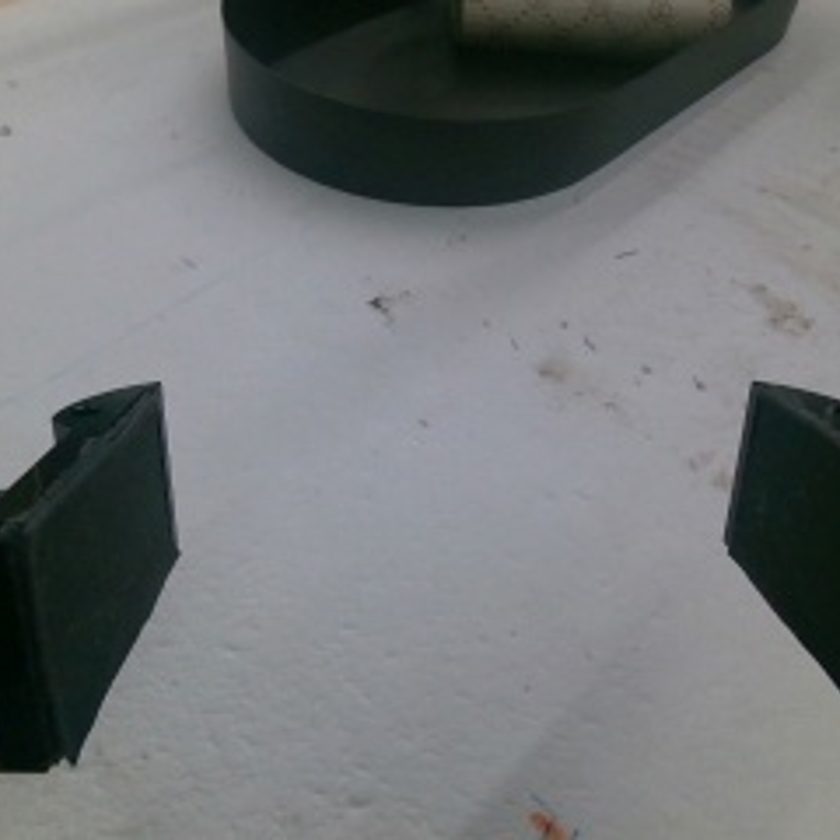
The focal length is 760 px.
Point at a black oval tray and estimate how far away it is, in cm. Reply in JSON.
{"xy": [414, 120], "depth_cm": 22.3}
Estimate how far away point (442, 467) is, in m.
0.179
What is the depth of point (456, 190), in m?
0.241
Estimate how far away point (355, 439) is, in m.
0.183
